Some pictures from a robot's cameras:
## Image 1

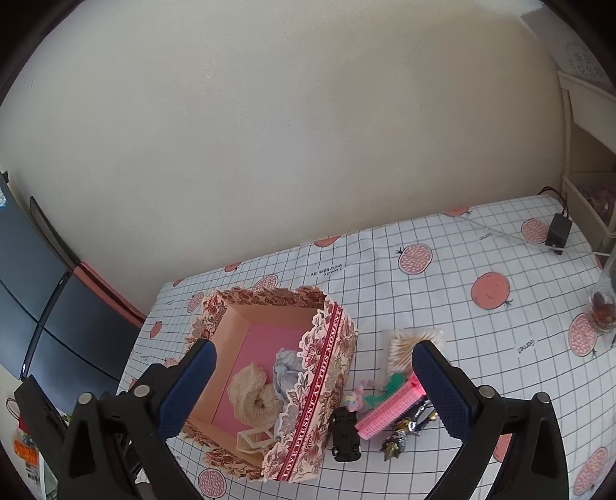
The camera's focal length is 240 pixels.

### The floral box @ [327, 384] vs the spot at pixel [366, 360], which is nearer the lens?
The floral box @ [327, 384]

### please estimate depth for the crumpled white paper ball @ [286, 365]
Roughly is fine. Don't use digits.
Thirty centimetres

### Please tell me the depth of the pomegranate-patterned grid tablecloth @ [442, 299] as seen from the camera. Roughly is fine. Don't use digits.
Thirty-two centimetres

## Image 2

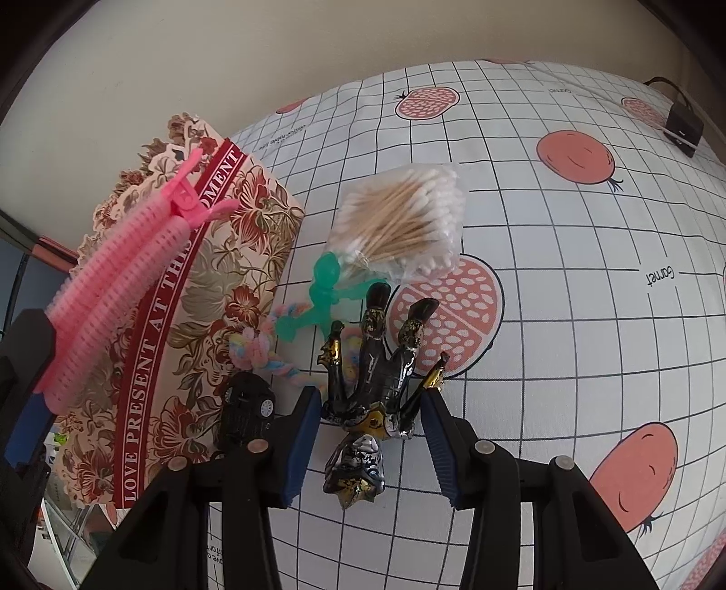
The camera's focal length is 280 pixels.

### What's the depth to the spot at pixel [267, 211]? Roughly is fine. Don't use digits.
Seventeen centimetres

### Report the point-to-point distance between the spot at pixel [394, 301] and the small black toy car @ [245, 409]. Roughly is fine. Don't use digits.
Ten centimetres

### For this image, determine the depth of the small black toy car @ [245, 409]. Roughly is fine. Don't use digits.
Fourteen centimetres

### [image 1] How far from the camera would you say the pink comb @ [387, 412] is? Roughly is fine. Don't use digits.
Twenty-two centimetres

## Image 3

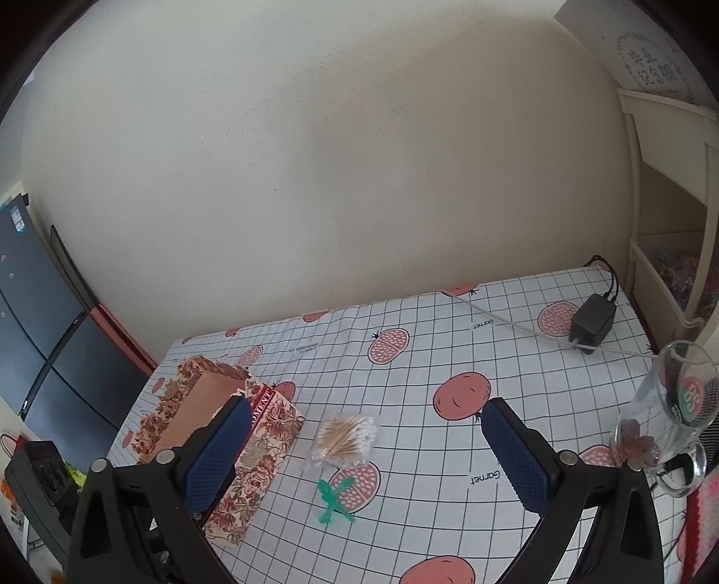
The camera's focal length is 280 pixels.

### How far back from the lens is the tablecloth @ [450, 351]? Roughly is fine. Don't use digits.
Thirty-six centimetres

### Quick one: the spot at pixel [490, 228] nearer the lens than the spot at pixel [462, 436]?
Nope

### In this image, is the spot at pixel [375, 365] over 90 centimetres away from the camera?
Nope

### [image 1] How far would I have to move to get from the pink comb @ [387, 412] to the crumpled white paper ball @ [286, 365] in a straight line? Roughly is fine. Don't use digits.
Fifteen centimetres

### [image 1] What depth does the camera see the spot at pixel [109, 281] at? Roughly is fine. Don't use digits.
One hundred fifteen centimetres

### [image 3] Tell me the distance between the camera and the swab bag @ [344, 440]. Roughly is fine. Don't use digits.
Twenty-nine centimetres

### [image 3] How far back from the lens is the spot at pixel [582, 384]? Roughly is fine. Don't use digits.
Twenty-three centimetres

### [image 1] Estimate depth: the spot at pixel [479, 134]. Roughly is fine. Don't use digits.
Thirty-three centimetres

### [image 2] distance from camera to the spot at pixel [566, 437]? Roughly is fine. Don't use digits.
Ten centimetres

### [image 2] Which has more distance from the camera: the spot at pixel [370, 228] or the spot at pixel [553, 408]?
The spot at pixel [370, 228]

